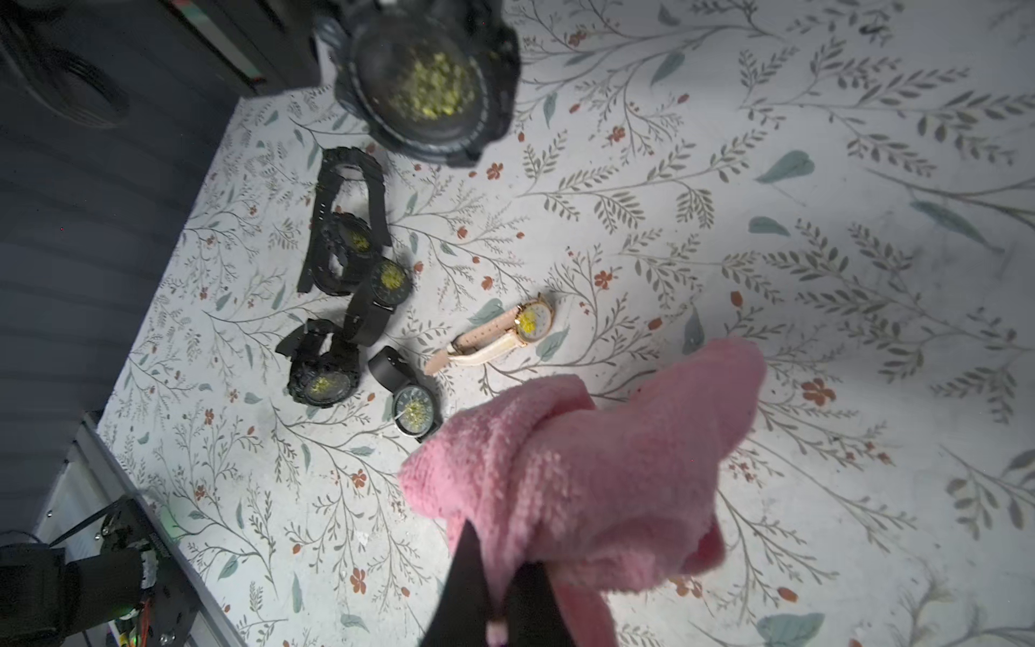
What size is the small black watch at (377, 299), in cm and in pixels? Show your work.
Real size ≈ 7.7 cm
Edges: (349, 340), (401, 266)
Apparent size = √((401 - 349)² + (340 - 266)²) = 90 px
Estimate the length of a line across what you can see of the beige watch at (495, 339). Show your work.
Real size ≈ 11.7 cm
Edges: (425, 374), (552, 311)
Apparent size = √((552 - 425)² + (374 - 311)²) = 142 px
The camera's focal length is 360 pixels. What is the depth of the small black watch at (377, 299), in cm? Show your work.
Distance from the camera = focal length · real size / apparent size = 360 · 7.7 / 90 = 30.8 cm
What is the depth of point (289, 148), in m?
0.484
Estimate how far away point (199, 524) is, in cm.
39.8
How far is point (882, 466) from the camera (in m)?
0.191
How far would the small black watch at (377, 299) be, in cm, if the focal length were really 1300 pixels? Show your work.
Distance from the camera = focal length · real size / apparent size = 1300 · 7.7 / 90 = 111.2 cm
